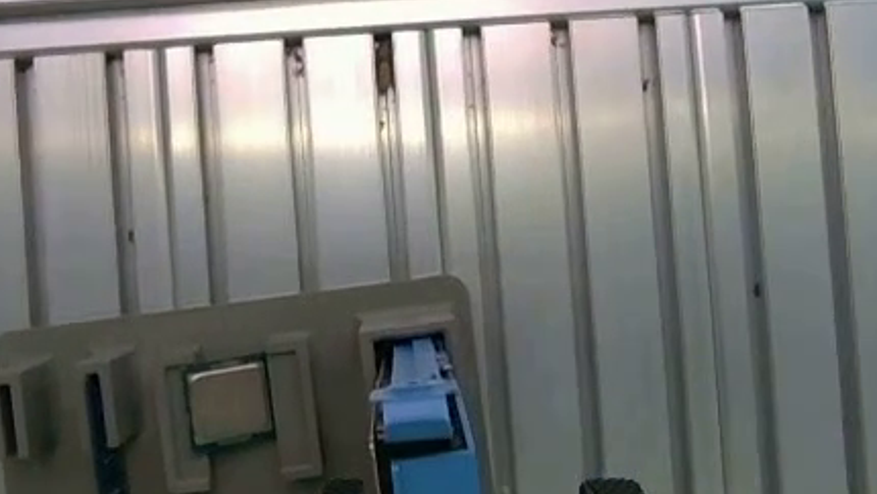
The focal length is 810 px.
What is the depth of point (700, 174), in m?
0.368
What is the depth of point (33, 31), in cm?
35.7
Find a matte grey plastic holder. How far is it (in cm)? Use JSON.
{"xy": [247, 325], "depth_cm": 34.8}
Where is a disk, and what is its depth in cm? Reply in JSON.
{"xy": [433, 486], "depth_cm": 19.9}
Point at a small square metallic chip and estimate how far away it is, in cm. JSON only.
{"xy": [229, 403], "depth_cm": 33.9}
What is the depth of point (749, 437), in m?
0.363
